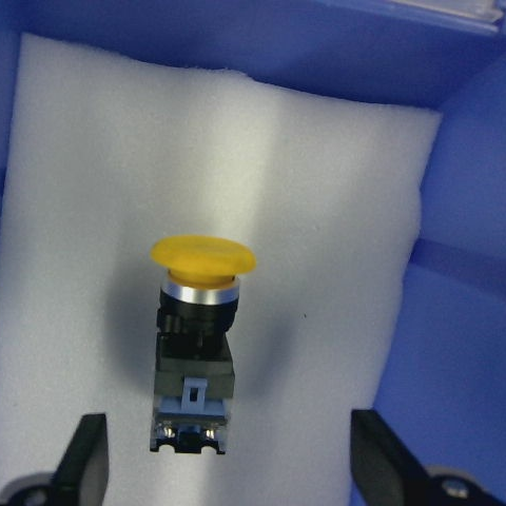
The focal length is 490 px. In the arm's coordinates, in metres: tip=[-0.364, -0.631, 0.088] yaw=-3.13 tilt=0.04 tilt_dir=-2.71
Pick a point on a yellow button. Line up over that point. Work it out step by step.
Yellow button: pixel (199, 260)
Going straight down, the gripper lands at: (221, 407)
Offset right in the image: about -0.006 m
Offset up in the image: about 0.054 m
Image right, in the arm's axes = (cos(yaw), sin(yaw)) = (cos(-3.13), sin(-3.13)) = (-1.000, -0.012)
Image up, in the arm's axes = (-sin(yaw), cos(yaw)) = (0.012, -1.000)
Move = offset right * image right + offset up * image up = -0.006 * (-1.000, -0.012) + 0.054 * (0.012, -1.000) = (0.007, -0.054) m
Target = tip + move = (-0.364, -0.631) + (0.007, -0.054) = (-0.357, -0.685) m
Length of the move = sqrt(0.007^2 + (-0.054)^2) = 0.054 m
Lined up to begin with (within 0.02 m)? 0.054 >= 0.02, so no
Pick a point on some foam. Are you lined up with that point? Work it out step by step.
Foam: pixel (133, 153)
Going straight down, the gripper lands at: (221, 407)
Offset right in the image: about -0.031 m
Offset up in the image: about 0.095 m
Image right, in the arm's axes = (cos(yaw), sin(yaw)) = (cos(-3.13), sin(-3.13)) = (-1.000, -0.012)
Image up, in the arm's axes = (-sin(yaw), cos(yaw)) = (0.012, -1.000)
Move = offset right * image right + offset up * image up = -0.031 * (-1.000, -0.012) + 0.095 * (0.012, -1.000) = (0.032, -0.095) m
Target = tip + move = (-0.364, -0.631) + (0.032, -0.095) = (-0.332, -0.726) m
Length of the move = sqrt(0.032^2 + (-0.095)^2) = 0.100 m
Lined up (within 0.02 m)? 0.100 >= 0.02, so no
